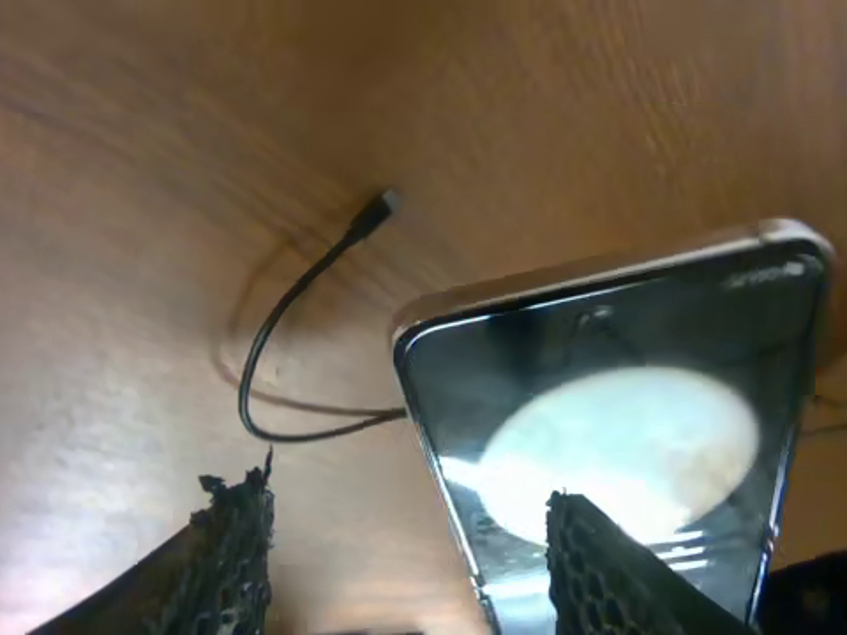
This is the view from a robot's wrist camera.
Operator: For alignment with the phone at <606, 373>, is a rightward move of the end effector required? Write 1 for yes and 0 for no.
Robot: 1
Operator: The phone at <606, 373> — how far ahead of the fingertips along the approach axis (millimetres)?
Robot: Looks like 15 millimetres.
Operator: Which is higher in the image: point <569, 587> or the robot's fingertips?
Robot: In the image, the robot's fingertips appear higher than point <569, 587>.
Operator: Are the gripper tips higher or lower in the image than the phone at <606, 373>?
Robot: The gripper tips are lower in the image.
